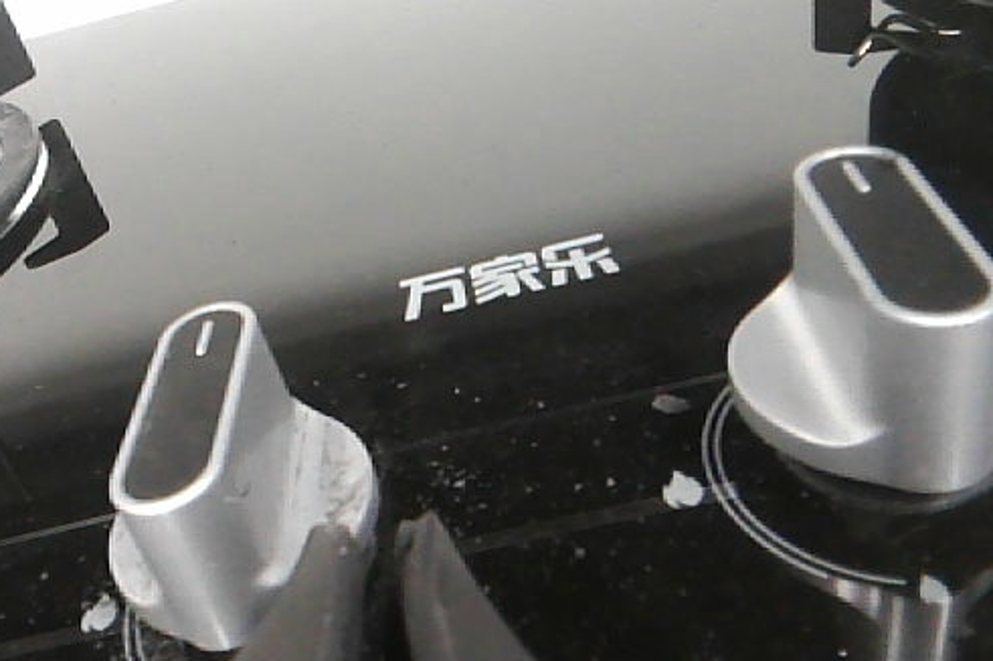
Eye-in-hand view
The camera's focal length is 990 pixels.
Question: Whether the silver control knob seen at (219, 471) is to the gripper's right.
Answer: no

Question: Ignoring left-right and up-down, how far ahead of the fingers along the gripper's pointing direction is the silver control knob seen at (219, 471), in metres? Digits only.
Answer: 0.020

